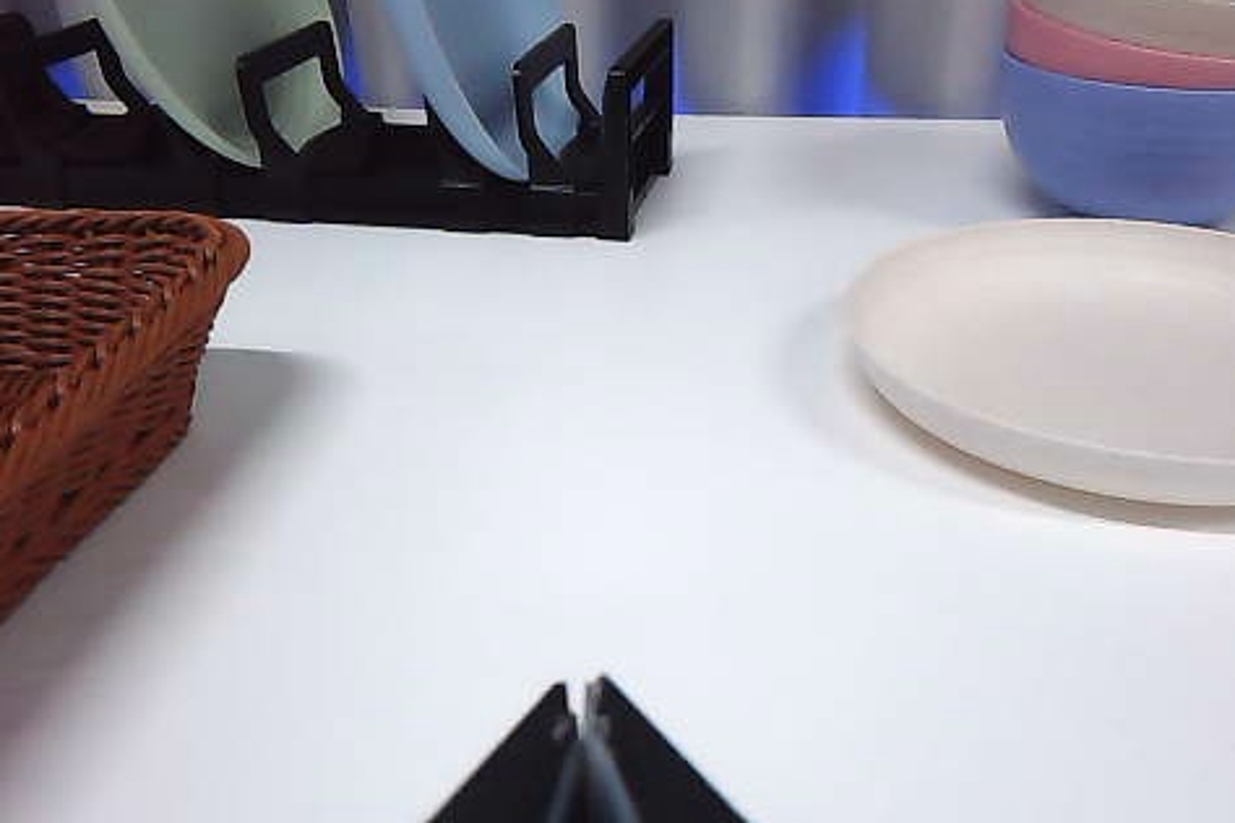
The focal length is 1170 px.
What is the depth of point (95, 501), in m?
0.345
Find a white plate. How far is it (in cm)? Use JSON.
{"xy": [1111, 358], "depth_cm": 42.9}
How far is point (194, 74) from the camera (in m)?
0.584
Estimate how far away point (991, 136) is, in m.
0.677
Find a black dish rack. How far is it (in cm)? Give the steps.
Location: (22, 144)
Edges: (278, 218), (280, 39)
Span in the image = √((280 − 278)² + (218 − 39)²) = 179 px
Actual span ≈ 9.0 cm
Distance from the camera = focal length × actual span / span in the image = 1170 × 9.0 / 179 = 58.8 cm
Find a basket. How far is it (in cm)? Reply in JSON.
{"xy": [61, 321], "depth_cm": 41.5}
